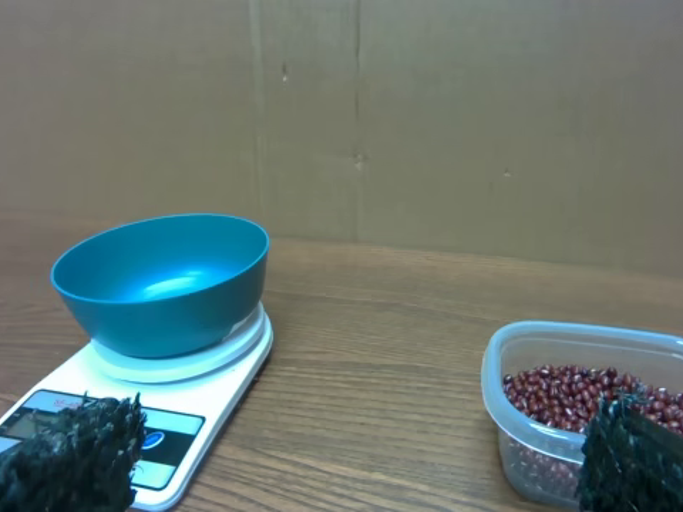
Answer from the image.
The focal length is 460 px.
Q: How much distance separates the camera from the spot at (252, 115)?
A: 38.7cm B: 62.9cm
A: B
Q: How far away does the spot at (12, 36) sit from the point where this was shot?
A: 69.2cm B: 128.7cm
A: A
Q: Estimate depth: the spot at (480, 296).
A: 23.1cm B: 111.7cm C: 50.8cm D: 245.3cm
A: C
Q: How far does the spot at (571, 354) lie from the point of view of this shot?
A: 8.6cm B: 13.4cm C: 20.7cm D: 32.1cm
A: D
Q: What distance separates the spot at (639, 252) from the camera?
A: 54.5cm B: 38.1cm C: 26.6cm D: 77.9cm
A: A
